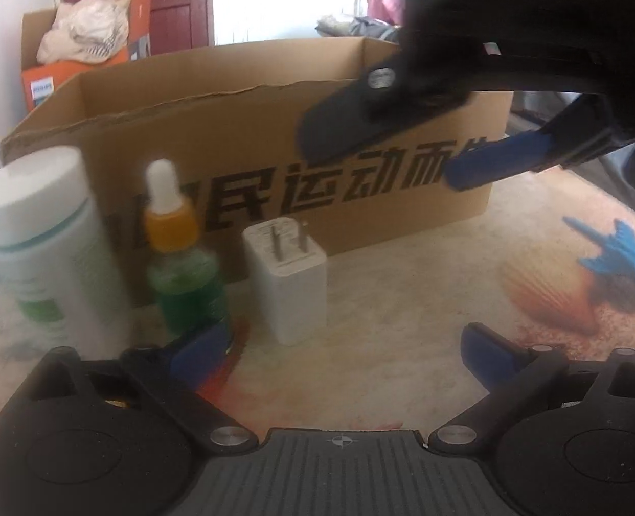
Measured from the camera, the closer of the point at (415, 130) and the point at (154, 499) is the point at (154, 499).
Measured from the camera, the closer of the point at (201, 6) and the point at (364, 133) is the point at (364, 133).
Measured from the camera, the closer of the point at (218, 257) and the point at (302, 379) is the point at (302, 379).
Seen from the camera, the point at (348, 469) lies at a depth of 5.6 cm.
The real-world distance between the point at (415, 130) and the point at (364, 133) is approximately 12.9 cm.
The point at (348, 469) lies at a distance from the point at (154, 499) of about 3.1 cm.
